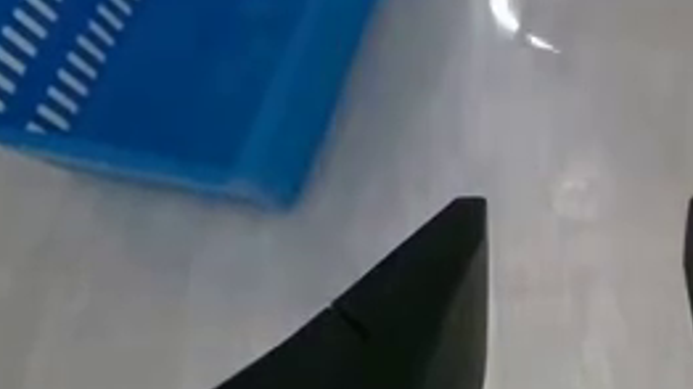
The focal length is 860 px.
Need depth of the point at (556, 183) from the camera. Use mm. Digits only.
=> 263
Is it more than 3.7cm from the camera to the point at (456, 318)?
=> yep
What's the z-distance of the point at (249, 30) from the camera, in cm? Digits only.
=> 32.4
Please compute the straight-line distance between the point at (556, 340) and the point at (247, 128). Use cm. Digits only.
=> 12.8
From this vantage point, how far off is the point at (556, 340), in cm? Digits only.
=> 24.4
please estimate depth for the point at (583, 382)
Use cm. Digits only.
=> 23.6
